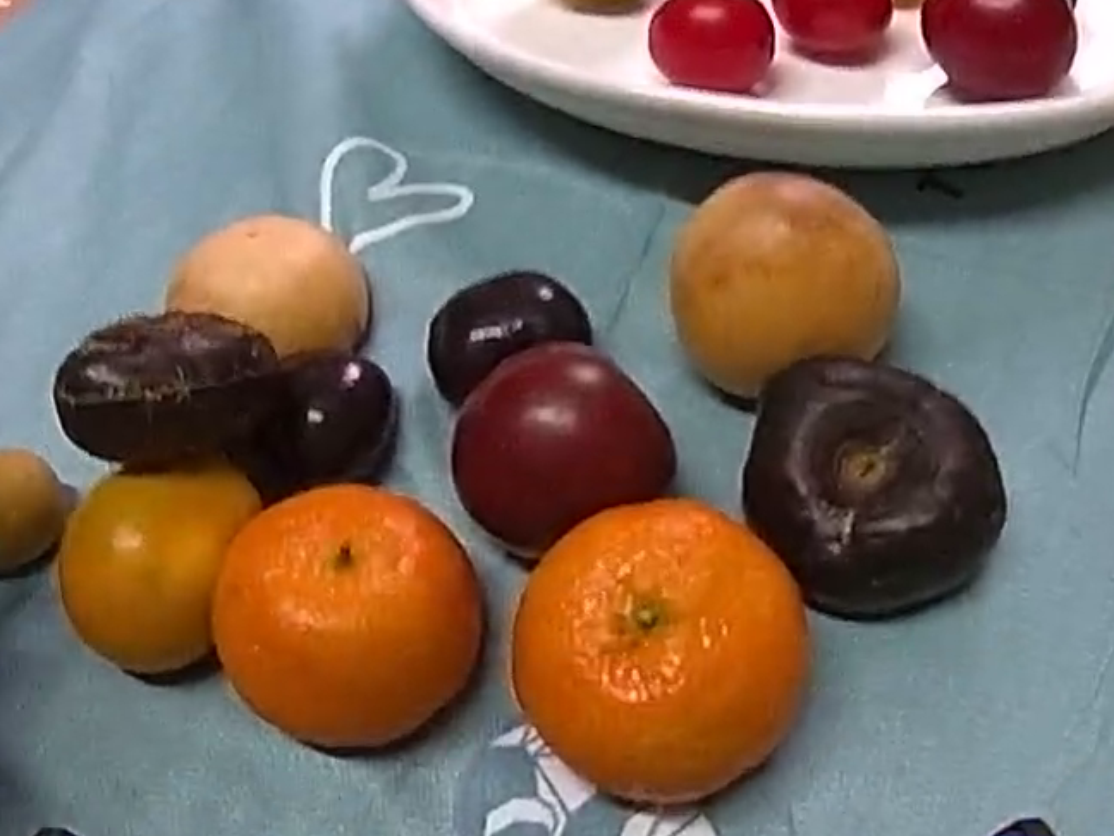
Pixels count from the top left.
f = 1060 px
Please say whether the wrinkled dark fruit at (872, 487) appears left or right of the yellow-orange fruit at (159, 568) in the photo.
Answer:
right
Can you tell me if the wrinkled dark fruit at (872, 487) is too wide for a gripper that opens to 0.9 inches? Yes or no?
Answer:
yes
